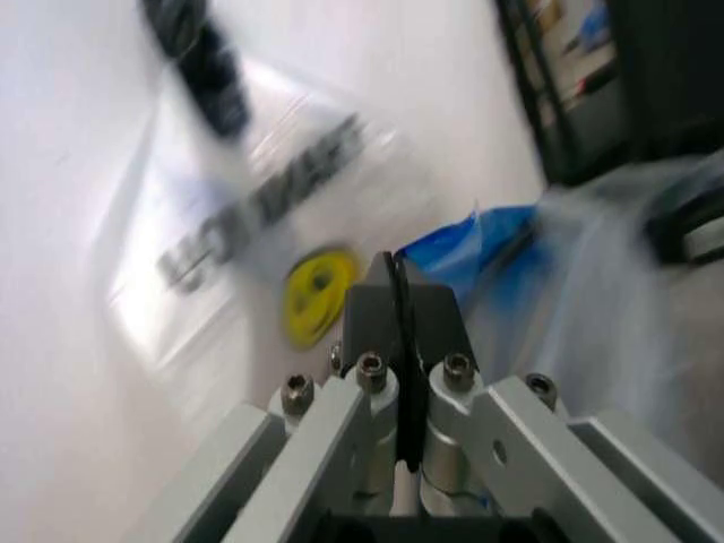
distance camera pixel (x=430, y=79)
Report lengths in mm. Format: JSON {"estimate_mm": 539}
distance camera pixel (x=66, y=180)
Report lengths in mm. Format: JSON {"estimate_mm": 291}
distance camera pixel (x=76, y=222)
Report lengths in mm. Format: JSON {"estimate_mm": 293}
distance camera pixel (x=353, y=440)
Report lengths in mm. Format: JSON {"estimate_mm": 75}
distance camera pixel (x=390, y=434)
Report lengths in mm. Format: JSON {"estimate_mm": 90}
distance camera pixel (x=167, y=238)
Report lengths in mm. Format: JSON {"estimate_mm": 283}
